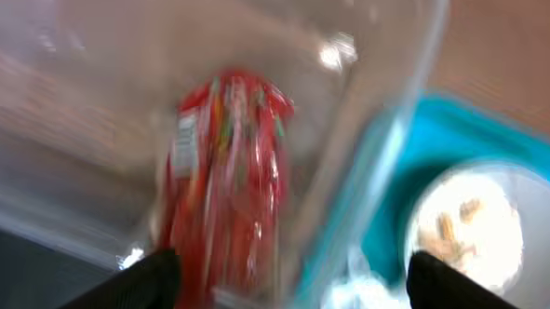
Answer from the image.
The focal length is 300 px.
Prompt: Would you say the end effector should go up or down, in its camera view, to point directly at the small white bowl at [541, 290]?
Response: down

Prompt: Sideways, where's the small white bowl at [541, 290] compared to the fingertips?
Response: right by 17.6 cm

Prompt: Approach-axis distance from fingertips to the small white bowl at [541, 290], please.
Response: roughly 7.9 cm

